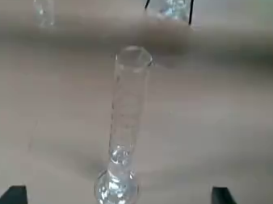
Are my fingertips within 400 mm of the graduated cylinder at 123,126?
Yes
